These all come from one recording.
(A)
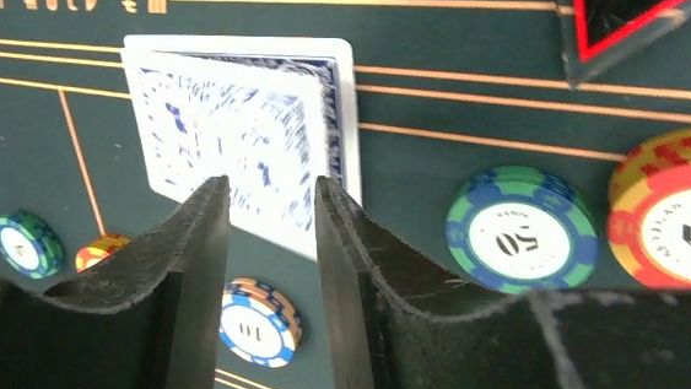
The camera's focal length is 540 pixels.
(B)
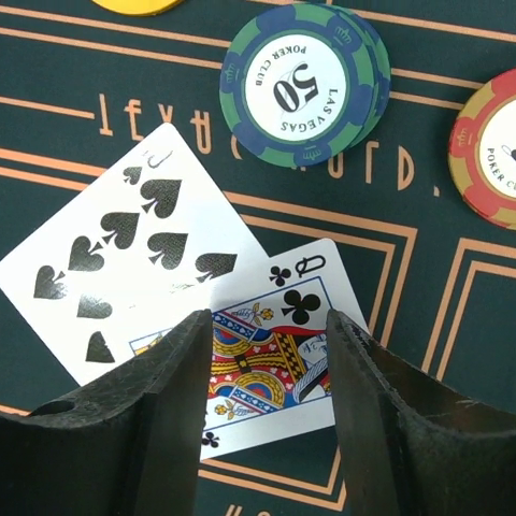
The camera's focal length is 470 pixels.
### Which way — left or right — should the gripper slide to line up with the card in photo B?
Left.

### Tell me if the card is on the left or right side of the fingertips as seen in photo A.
Left.

